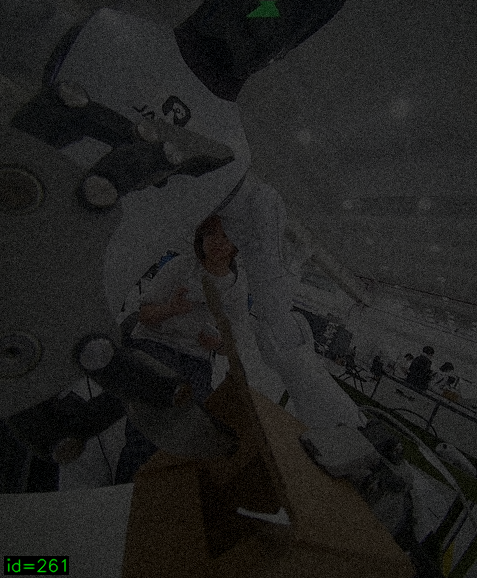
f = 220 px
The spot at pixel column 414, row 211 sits 13 feet from the camera.
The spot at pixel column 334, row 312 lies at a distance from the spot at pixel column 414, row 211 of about 11 feet.
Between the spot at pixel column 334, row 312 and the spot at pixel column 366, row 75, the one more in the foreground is the spot at pixel column 366, row 75.
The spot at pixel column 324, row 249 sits 20 feet from the camera.
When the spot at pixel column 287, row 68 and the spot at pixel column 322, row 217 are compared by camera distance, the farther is the spot at pixel column 322, row 217.
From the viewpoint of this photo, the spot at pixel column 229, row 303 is 3 feet away.
